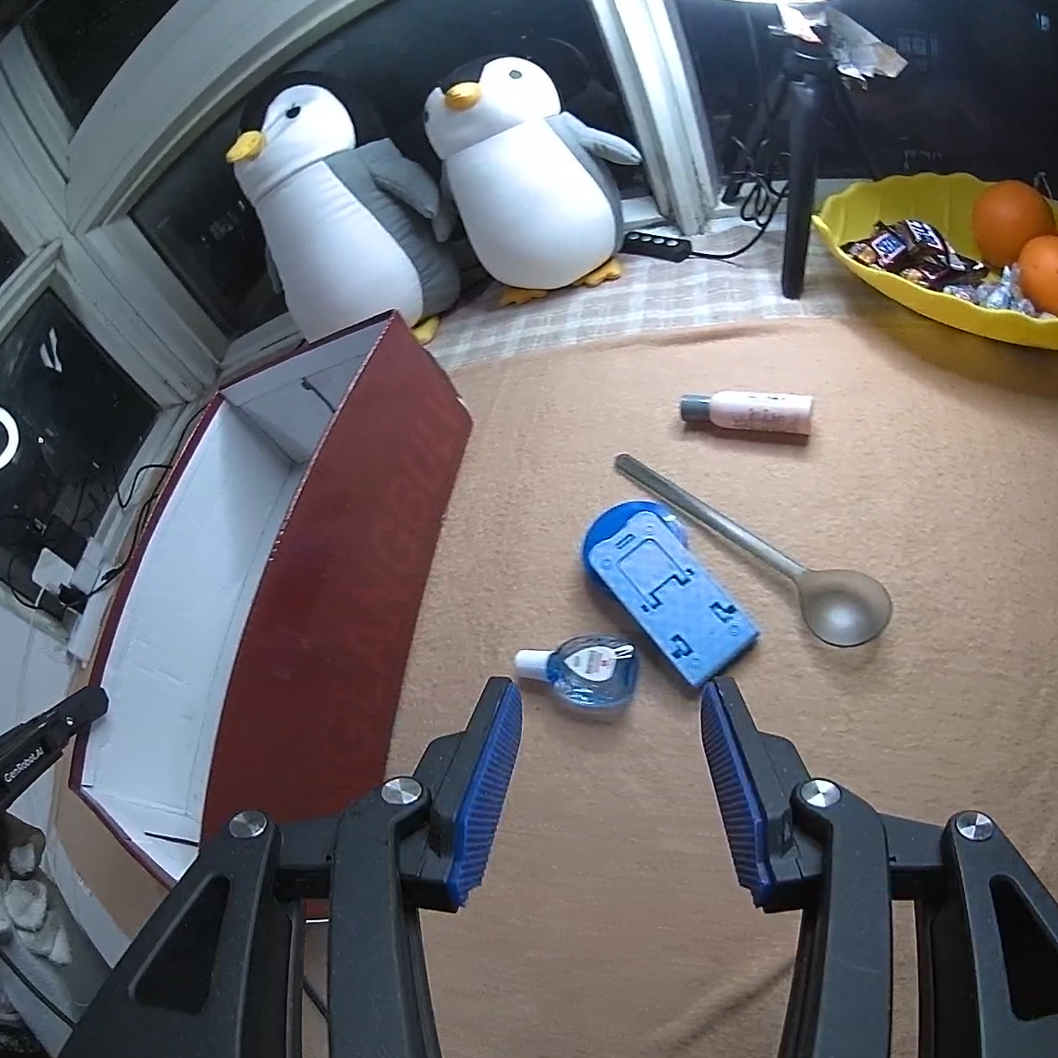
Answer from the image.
Query: What depth would a depth sensor at the camera report for the yellow bowl, in millimetres?
Result: 297 millimeters
Query: Does the small blue bottle have a width larger than 65 millimeters? True or false?
Result: false
Query: Taking depth into account, what's the distance between the small blue bottle at pixel (595,672) and the spoon at pixel (844,607), in millimetres?
Result: 107 millimeters
Query: What's the range from the camera to the spoon, in millimetres?
Result: 205 millimeters
